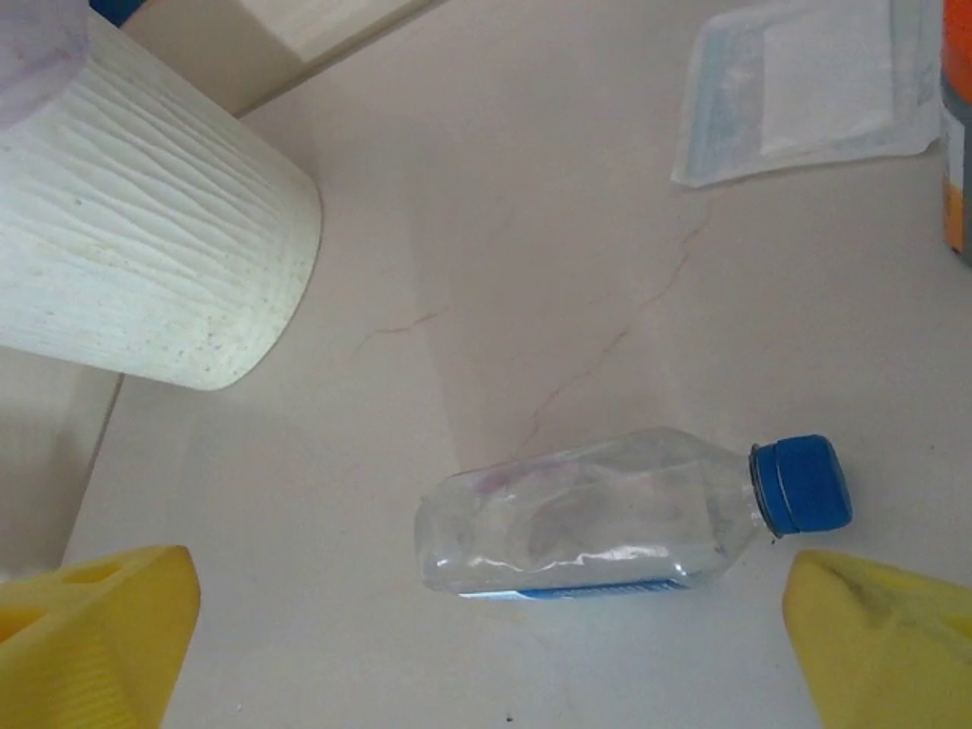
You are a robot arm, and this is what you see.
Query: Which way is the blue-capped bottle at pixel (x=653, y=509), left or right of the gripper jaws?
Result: Right.
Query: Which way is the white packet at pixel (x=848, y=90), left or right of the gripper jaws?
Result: Right.
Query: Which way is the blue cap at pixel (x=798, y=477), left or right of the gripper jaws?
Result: Right.
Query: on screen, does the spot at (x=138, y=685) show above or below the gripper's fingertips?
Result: Below.
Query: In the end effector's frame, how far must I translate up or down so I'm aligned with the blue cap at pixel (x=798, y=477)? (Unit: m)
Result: Down: 0.042 meters.
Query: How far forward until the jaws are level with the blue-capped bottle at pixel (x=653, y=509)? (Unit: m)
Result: ~0.090 meters.
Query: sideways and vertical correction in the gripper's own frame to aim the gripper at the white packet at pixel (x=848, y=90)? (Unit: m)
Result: Right: 0.151 meters / up: 0.064 meters.
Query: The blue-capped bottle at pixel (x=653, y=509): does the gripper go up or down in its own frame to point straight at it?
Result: Down.
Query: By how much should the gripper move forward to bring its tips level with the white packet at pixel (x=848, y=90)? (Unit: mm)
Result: ~208 millimeters.
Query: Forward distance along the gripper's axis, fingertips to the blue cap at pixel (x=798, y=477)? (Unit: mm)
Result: ~80 millimeters.
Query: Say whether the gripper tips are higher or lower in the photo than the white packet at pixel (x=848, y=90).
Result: Lower.
